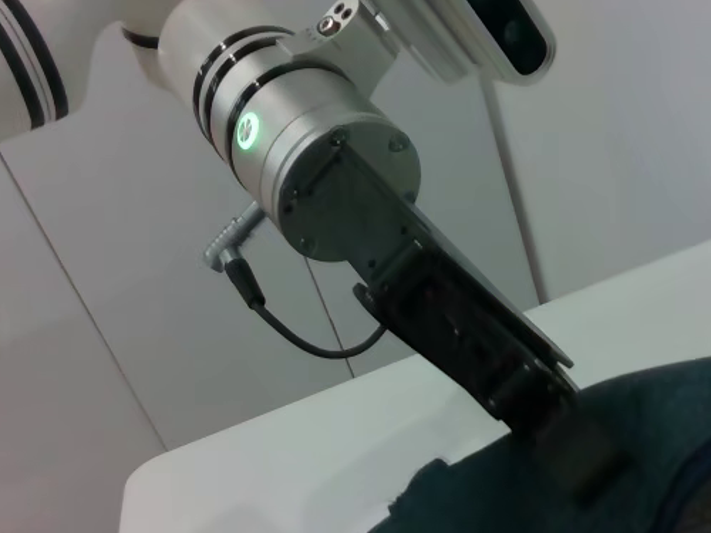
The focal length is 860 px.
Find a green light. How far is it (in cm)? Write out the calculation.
Location: (246, 131)
Endpoints: (245, 150), (249, 113)
Span in pixels = sqrt((249 - 245)^2 + (150 - 113)^2) = 37 px
Real span ≈ 1.4 cm
Distance = focal length * real span / span in pixels = 860 * 1.4 / 37 = 32.5 cm
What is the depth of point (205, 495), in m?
0.661
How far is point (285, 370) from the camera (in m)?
1.423
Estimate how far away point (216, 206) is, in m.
1.275
